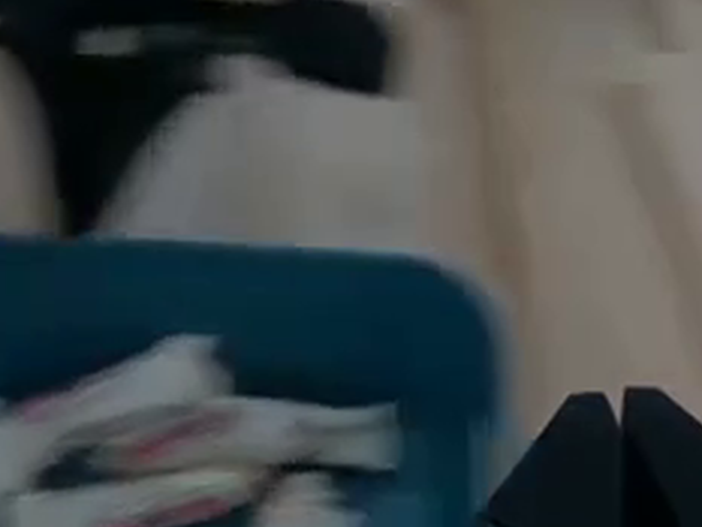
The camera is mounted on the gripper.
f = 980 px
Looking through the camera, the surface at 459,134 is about 48.5 centimetres away.
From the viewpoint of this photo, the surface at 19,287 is 35.8 centimetres away.
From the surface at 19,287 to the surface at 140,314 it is 4.1 centimetres.
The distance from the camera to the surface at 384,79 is 30.7 centimetres.
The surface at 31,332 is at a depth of 36.9 centimetres.
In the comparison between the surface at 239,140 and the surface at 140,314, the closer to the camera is the surface at 140,314.
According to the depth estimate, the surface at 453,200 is 45.5 centimetres from the camera.
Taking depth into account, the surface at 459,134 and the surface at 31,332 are 22.2 centimetres apart.
